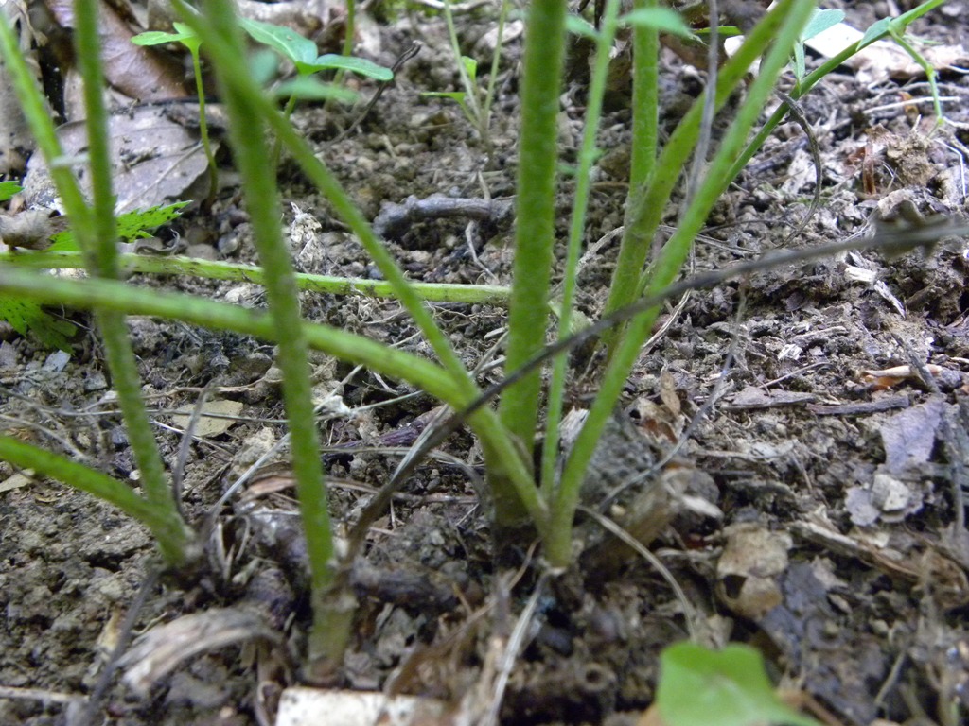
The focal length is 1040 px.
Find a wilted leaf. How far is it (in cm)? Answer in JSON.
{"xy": [133, 159], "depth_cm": 33.6}
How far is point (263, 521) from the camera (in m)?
0.22
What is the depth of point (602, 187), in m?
0.32
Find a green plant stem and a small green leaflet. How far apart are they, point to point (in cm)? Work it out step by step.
Green plant stem: pixel (203, 127), depth ≈ 31.0 cm
Small green leaflet: pixel (126, 226), depth ≈ 27.2 cm
Offset across the image ≈ 3.6 cm
Depth offset = 31.0 - 27.2 = 3.8 cm
Distance = √(offset across the image² + depth offset²) = √(3.6² + 3.8²) = 5.2 cm
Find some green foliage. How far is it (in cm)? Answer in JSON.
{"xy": [309, 51], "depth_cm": 26.7}
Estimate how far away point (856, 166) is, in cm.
31.6
